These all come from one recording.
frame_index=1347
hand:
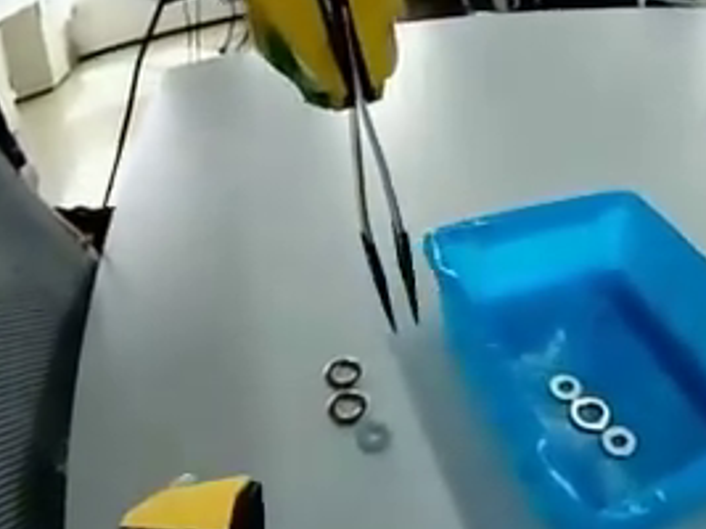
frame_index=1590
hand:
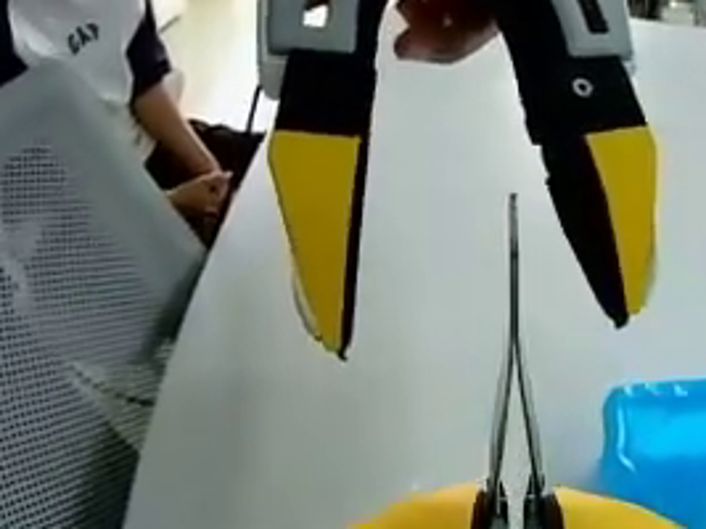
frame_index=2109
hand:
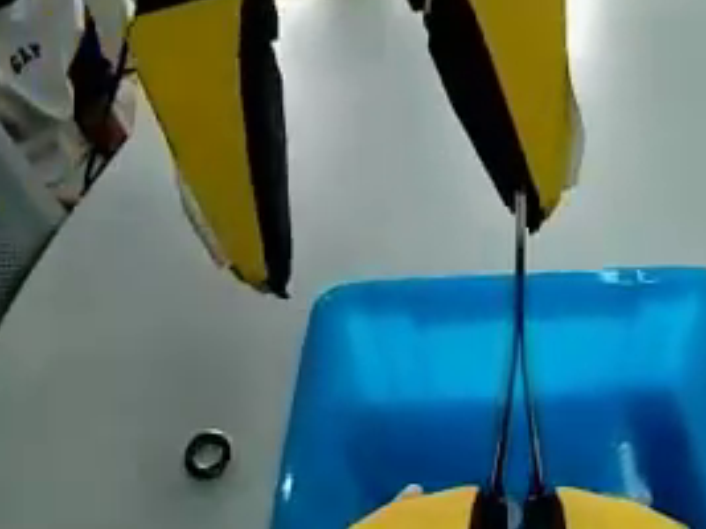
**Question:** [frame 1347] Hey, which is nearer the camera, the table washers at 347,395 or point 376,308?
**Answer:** Should be the table washers at 347,395.

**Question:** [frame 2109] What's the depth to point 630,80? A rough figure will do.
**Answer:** Roughly 368 millimeters from the viewpoint.

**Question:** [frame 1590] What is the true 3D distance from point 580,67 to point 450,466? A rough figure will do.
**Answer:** Close to 175 millimeters.

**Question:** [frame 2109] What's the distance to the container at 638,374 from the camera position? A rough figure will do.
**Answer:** 163 millimeters or so.

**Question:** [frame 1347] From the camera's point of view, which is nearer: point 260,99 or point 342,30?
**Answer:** Closer: point 342,30

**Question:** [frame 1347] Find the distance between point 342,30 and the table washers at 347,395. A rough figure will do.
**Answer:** About 168 millimeters apart.

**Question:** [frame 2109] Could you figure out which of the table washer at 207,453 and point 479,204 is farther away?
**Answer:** My answer is point 479,204.

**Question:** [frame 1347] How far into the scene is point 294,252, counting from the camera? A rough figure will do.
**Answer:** About 363 millimeters.

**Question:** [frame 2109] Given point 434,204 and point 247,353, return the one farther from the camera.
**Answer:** point 434,204

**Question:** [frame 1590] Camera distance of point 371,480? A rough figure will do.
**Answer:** Around 233 millimeters.

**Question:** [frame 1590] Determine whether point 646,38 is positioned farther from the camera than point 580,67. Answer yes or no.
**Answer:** Yes

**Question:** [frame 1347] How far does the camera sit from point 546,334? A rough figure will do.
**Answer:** Maybe 269 millimeters.

